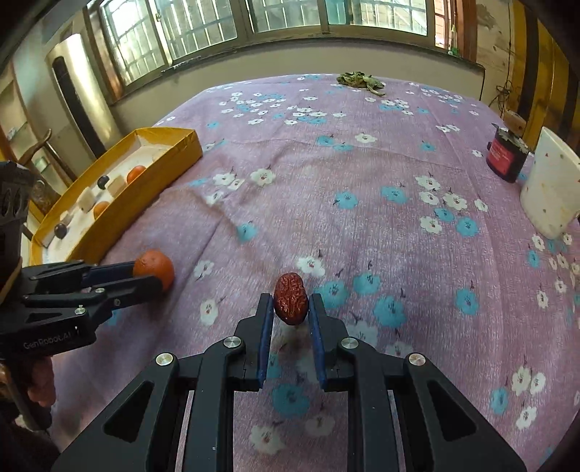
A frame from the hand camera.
If this photo were printed on thin paper, held up to a light and viewed from the back, on which side would the orange fruit at (154,263) be: right or left?
1) right 2) left
Answer: 1)
Which is nearer the left edge of the frame, the wrinkled red date at (290,298) or the orange fruit at (154,263)?
1) the orange fruit 2) the wrinkled red date
Answer: 1)
